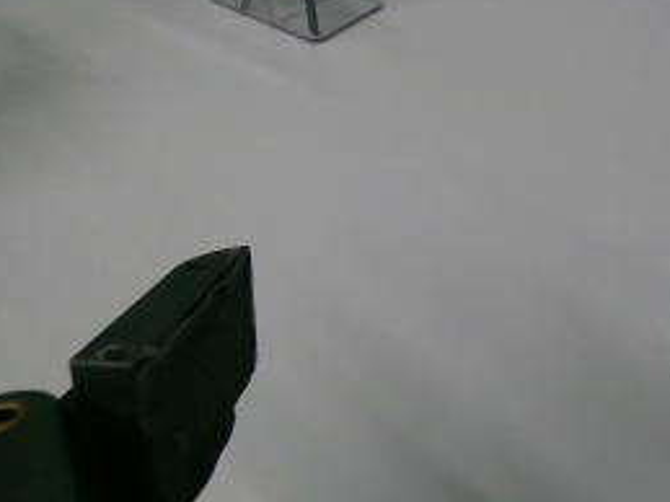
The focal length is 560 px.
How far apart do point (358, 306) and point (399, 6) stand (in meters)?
0.229

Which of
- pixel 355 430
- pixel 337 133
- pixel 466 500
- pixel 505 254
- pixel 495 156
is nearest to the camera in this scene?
pixel 466 500

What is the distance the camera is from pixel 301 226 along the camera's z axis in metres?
0.232

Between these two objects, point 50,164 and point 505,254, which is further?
point 50,164

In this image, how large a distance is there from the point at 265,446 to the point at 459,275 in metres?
0.085

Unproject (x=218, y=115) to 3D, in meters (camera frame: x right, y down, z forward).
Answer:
(-0.060, -0.071, 0.302)

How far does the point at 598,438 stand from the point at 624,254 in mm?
70

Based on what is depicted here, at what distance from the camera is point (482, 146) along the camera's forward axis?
241 millimetres

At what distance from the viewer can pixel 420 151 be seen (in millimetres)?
248

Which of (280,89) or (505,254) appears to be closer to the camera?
(505,254)

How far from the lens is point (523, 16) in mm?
309

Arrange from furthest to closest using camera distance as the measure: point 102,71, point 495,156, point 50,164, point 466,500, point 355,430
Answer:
point 102,71 > point 50,164 > point 495,156 > point 355,430 > point 466,500

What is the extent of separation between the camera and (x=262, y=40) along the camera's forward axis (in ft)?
1.147

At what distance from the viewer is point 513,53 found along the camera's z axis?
0.285m

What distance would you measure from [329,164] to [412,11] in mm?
144

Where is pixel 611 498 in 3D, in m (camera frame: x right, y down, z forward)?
(0.072, 0.065, 0.139)

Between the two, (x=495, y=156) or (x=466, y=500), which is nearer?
(x=466, y=500)

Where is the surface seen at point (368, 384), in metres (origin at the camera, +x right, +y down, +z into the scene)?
(0.011, 0.042, 0.178)

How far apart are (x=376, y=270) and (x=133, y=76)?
22.5 cm

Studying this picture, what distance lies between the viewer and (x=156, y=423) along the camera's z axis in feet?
0.228

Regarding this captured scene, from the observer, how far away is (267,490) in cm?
16.4

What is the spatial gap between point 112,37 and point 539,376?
0.359 m

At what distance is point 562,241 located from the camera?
7.74 inches
